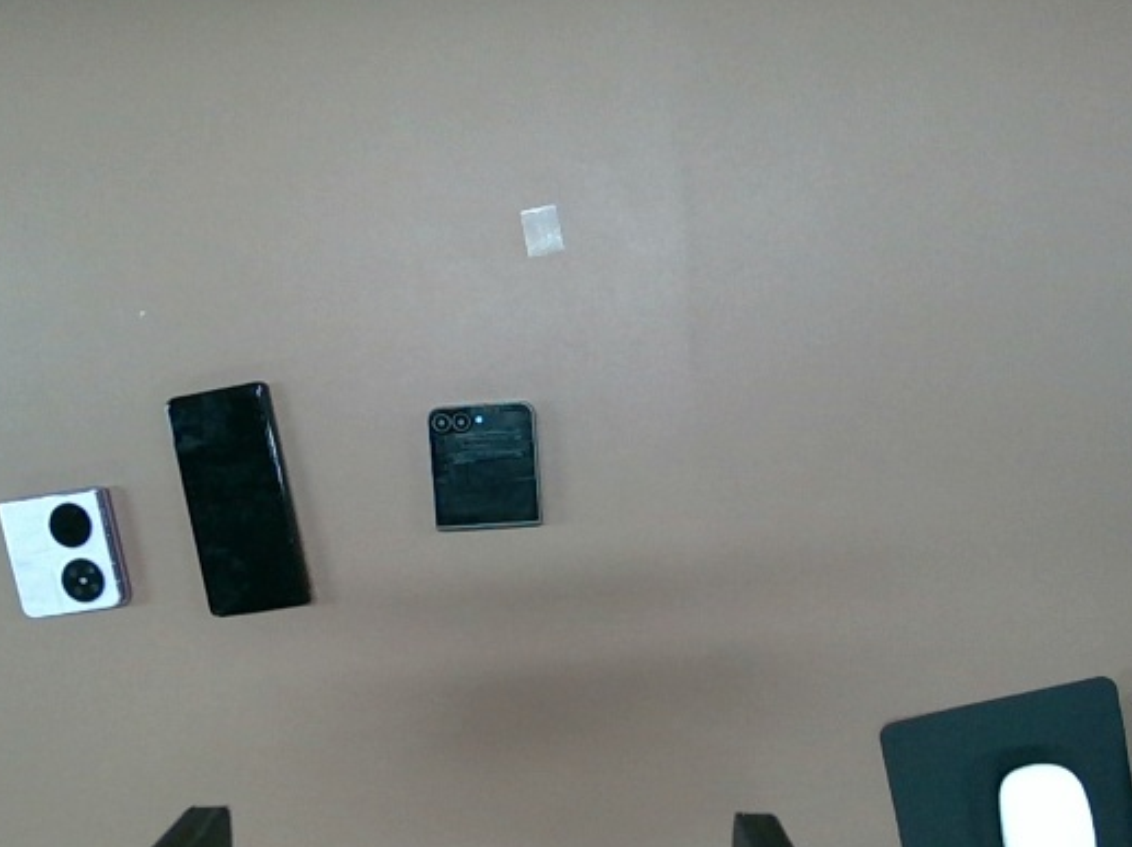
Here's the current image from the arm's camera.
The segment joining the long slim black slab phone at pixel x=235, y=495 and the lilac-white flip phone at pixel x=60, y=557 has a length of 13.3 cm.
To fit around the small square black flip phone at pixel x=484, y=469, the fingers should spread 7.1 cm.
The Euclidean distance from the white mouse at pixel x=1049, y=839 to the small square black flip phone at pixel x=484, y=469 measures 45.9 cm.
The lilac-white flip phone at pixel x=60, y=557 is at a depth of 59.3 cm.
